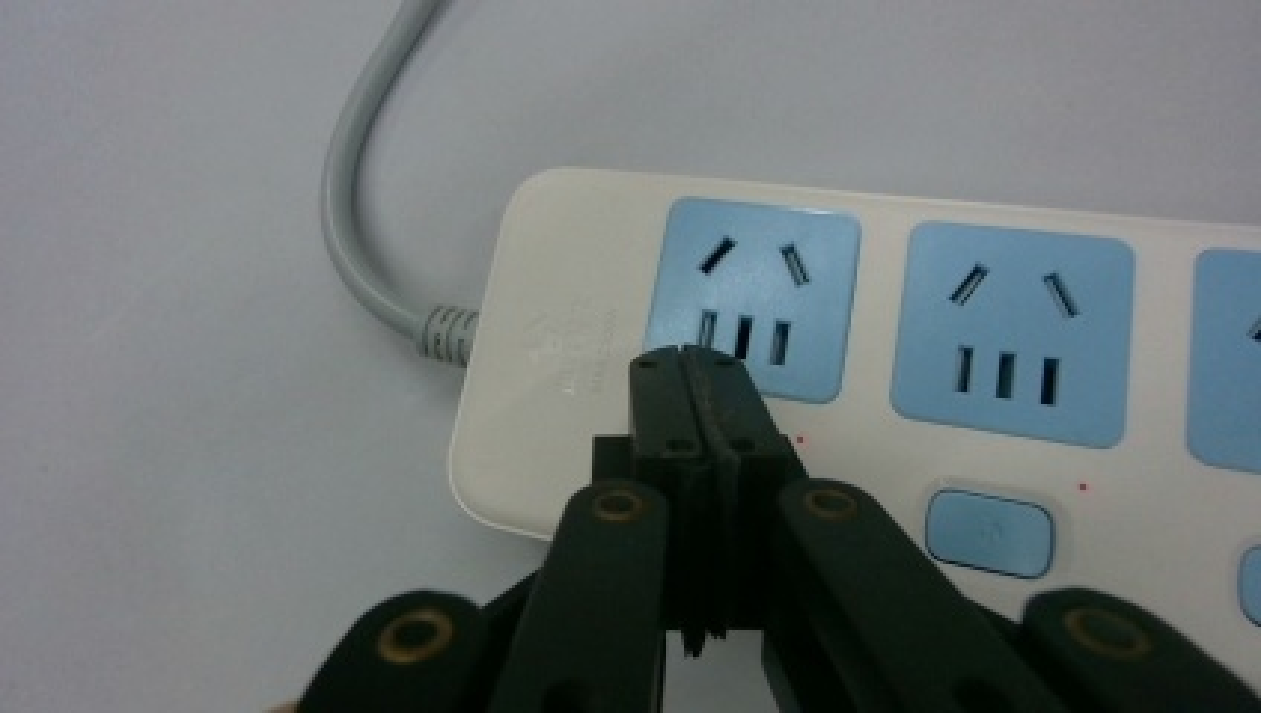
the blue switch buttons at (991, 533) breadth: 11 mm.
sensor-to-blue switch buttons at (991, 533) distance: 100 mm.
